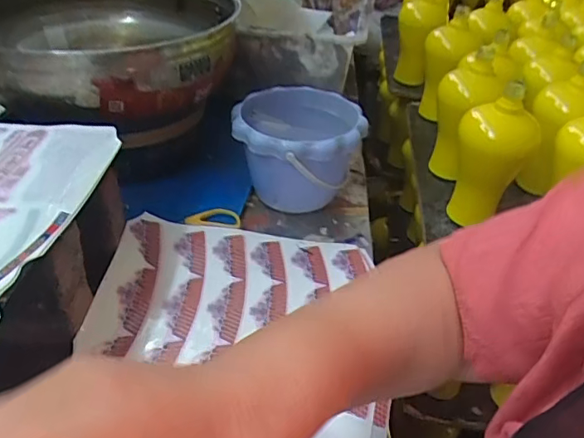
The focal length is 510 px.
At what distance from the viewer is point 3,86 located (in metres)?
0.52

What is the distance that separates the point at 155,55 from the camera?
51.8cm

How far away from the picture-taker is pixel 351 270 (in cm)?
55.8

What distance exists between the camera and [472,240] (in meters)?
0.33

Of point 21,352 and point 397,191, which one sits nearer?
point 21,352

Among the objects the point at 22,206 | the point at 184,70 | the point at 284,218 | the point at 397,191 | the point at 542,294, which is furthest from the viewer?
the point at 397,191

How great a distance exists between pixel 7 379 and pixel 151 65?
1.076ft

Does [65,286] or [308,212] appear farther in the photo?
[308,212]

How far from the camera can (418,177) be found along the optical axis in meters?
0.94

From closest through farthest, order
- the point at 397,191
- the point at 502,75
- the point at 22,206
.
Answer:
1. the point at 22,206
2. the point at 502,75
3. the point at 397,191

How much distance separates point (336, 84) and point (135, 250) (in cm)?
49.0

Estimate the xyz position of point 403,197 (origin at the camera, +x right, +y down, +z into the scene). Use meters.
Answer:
(0.276, -0.054, 1.258)

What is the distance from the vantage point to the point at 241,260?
564 mm

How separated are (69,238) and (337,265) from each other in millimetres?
281

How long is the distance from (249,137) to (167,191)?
0.16 meters

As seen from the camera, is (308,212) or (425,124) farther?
(425,124)

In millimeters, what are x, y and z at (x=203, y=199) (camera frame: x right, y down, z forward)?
(-118, -26, 678)

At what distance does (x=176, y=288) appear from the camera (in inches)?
20.63

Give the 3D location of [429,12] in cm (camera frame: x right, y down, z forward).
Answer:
(34.6, -52.1, 128.3)

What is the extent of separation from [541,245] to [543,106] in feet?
2.00

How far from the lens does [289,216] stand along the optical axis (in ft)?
2.10

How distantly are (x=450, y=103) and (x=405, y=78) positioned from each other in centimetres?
53.6

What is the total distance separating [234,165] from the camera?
762 millimetres
